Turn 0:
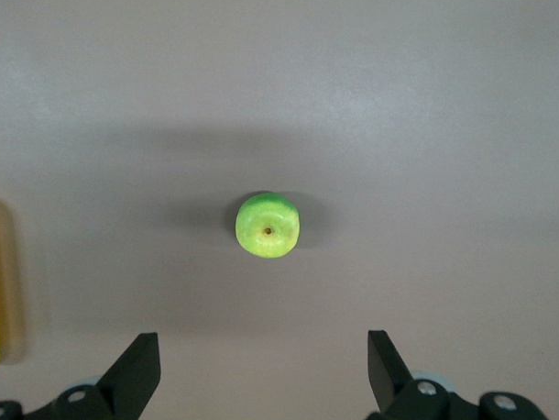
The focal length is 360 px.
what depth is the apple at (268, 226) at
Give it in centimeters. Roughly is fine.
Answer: About 42 cm
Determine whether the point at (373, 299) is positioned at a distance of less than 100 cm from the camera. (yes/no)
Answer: Yes
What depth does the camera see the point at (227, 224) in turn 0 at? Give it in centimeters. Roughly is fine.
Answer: About 48 cm
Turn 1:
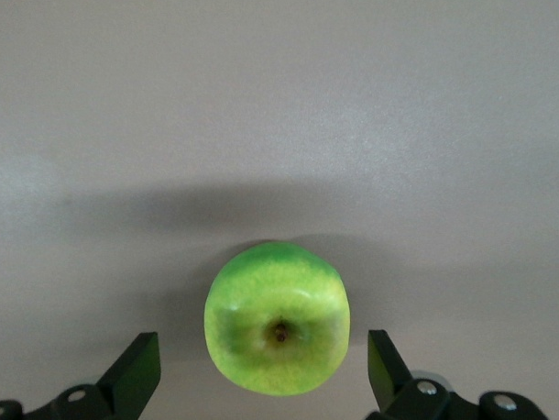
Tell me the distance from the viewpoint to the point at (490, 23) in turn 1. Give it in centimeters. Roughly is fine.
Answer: About 21 cm
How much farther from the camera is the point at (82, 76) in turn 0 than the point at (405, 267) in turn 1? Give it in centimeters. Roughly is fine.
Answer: 22 cm
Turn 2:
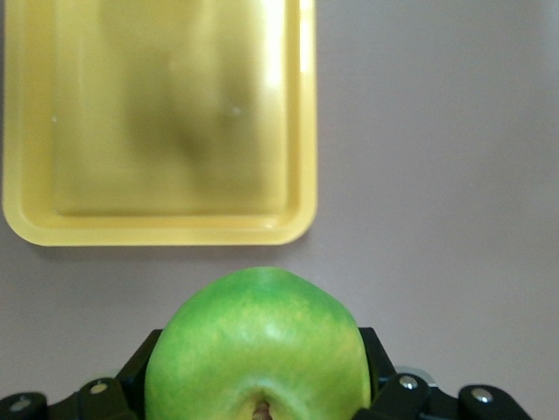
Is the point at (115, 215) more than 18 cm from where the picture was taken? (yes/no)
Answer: Yes
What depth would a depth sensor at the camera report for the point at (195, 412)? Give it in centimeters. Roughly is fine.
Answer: About 10 cm
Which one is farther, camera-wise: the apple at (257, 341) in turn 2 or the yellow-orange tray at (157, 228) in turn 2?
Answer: The yellow-orange tray
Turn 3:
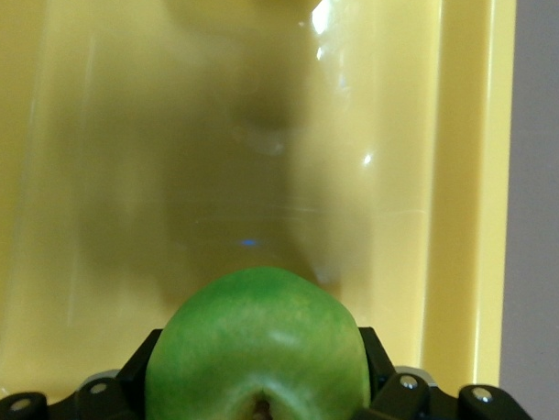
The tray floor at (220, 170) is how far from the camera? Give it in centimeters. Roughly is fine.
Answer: About 19 cm
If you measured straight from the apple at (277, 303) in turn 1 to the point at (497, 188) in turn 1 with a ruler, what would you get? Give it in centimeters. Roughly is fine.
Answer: About 16 cm
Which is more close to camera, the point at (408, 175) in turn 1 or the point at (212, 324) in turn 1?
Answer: The point at (212, 324) in turn 1
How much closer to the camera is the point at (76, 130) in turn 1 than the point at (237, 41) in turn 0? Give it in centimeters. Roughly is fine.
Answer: 20 cm
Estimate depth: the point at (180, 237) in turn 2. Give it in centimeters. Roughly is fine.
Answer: About 30 cm
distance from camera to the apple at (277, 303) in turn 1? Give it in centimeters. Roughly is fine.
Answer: About 17 cm
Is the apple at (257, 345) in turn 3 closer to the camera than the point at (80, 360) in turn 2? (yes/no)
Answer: Yes
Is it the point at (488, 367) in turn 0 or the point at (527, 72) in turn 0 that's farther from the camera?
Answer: The point at (488, 367) in turn 0
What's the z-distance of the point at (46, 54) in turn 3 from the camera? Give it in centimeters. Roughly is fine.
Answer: About 18 cm
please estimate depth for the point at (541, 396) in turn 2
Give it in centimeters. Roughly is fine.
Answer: About 34 cm
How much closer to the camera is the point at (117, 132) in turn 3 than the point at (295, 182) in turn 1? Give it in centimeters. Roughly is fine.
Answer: 4 cm
